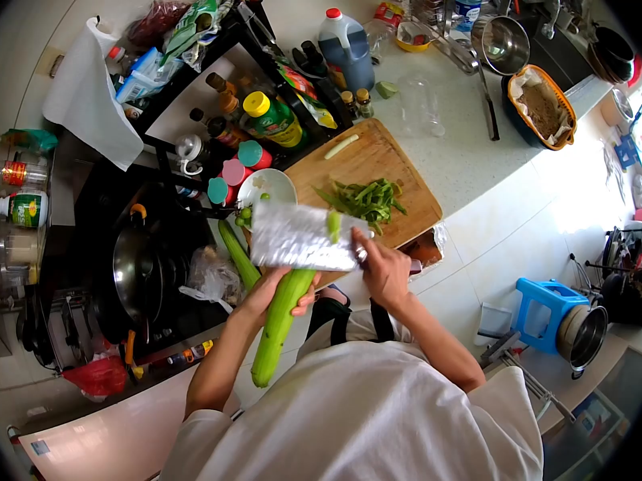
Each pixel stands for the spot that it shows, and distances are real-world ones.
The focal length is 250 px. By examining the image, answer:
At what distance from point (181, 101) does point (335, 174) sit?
0.47m

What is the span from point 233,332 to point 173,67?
462 millimetres

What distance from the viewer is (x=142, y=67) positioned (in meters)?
0.23

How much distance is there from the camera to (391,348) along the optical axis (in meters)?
0.38

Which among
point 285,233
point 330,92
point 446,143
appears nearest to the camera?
point 285,233

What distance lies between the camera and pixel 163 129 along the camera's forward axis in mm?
538

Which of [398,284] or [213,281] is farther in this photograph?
[213,281]

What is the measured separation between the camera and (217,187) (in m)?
0.66

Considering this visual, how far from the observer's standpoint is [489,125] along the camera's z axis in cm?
50.7

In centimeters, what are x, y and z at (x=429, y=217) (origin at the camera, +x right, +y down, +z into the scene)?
(26.4, -5.3, 55.5)

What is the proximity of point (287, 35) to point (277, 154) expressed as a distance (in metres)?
0.36

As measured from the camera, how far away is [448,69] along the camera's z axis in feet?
1.77

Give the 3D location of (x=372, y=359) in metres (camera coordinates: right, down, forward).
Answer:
(0.088, 0.196, 0.368)

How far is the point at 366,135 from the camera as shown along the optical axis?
590 millimetres

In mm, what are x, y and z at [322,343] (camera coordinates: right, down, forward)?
(5, 206, 463)

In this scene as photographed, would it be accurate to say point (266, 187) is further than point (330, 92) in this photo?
Yes

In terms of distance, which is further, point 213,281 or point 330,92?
point 213,281

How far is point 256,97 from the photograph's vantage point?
1.426 ft

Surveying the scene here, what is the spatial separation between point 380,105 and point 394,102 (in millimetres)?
42

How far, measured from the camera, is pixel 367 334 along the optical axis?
43.5cm

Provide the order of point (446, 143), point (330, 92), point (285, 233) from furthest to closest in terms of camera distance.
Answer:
point (446, 143) → point (330, 92) → point (285, 233)

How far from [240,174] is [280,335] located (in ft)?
1.56

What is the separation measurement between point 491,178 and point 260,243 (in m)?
0.60
